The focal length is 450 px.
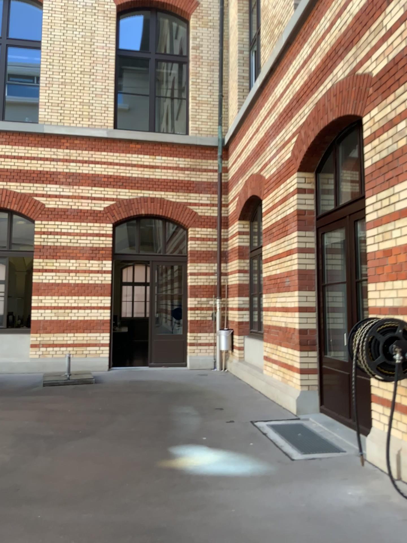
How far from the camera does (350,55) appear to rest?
4.55 meters

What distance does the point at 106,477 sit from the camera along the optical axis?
361cm

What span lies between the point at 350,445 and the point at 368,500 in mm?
1223

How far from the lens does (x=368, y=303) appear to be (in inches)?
163

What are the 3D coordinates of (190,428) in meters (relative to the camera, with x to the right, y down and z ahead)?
(-0.15, 1.73, 4.90)

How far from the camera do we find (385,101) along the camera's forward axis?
12.6 feet

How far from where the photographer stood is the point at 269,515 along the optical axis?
2.93 m

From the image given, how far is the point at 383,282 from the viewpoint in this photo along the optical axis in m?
3.95

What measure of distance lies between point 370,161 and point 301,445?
2731 mm

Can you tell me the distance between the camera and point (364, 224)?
4.17m

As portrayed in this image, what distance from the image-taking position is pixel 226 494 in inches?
128

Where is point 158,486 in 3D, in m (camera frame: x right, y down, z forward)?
(-0.35, 1.64, 3.43)

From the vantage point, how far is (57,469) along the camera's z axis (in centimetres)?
379

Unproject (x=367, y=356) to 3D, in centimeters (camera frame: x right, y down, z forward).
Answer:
(118, 63, 327)
